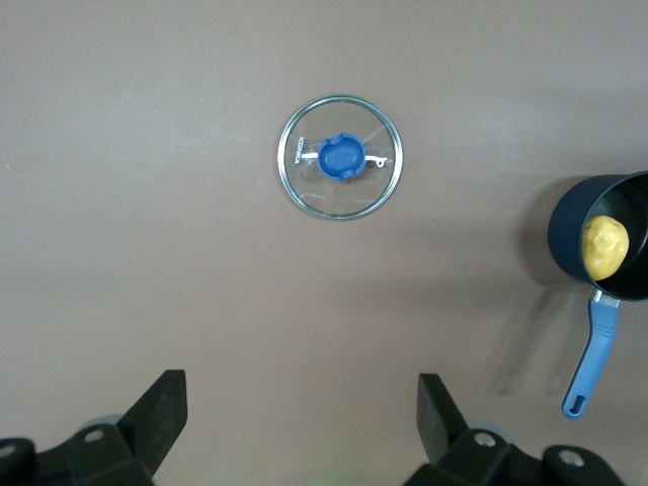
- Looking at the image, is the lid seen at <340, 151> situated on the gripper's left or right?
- Right, no doubt.
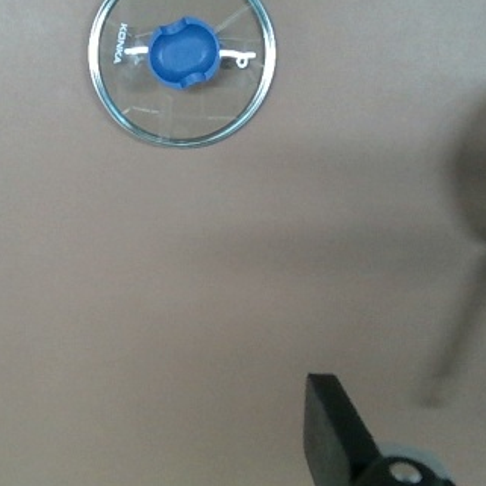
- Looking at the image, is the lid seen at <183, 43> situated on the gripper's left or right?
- Right, no doubt.
